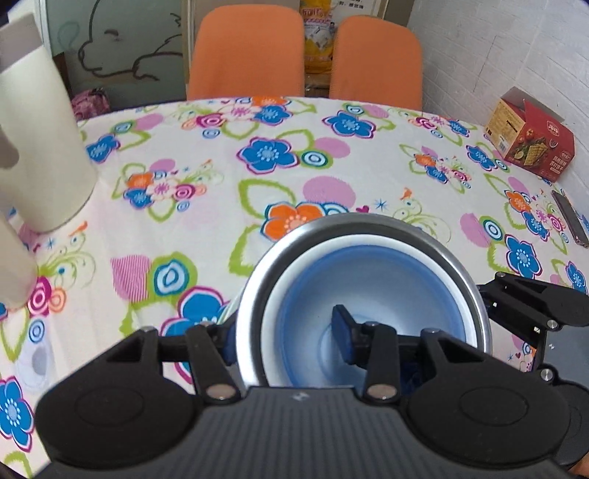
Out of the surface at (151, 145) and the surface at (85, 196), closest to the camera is the surface at (85, 196).
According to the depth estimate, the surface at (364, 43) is 752 mm from the camera.
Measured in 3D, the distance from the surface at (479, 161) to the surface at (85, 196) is 665 mm.
